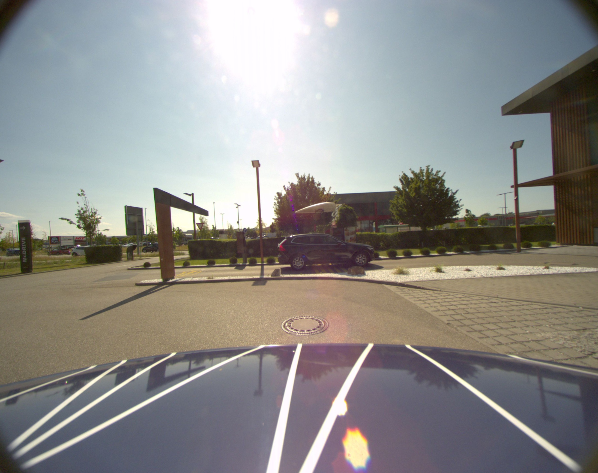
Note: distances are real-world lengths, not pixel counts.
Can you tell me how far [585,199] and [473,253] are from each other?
613cm

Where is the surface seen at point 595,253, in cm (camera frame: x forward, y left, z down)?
(991, -1393, 71)

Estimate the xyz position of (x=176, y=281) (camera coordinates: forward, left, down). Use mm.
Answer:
(7882, 4637, 1586)

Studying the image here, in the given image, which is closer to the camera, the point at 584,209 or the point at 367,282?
the point at 367,282

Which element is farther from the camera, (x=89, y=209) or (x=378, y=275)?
(x=89, y=209)

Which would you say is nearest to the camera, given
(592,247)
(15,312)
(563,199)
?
(15,312)

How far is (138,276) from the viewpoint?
1023 cm

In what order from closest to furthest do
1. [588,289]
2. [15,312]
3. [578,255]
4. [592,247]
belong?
1. [588,289]
2. [15,312]
3. [578,255]
4. [592,247]

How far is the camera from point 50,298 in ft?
21.6

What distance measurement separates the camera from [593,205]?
36.1 feet

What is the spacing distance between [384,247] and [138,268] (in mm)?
17733

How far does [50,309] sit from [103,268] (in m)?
11.5

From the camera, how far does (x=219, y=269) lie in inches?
454

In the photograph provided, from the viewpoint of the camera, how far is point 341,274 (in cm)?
886

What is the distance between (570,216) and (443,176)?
7233 mm

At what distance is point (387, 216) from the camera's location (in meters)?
54.6

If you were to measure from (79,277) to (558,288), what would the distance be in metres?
18.3

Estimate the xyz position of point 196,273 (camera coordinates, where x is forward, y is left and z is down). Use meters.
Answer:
(10.72, 5.27, 1.74)

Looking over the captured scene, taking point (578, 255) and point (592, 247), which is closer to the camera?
point (578, 255)

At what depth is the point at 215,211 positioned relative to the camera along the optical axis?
53.1m

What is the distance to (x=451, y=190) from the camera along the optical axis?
15212 mm

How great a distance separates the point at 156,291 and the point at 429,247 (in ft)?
60.8

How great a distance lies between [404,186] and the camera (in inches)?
701
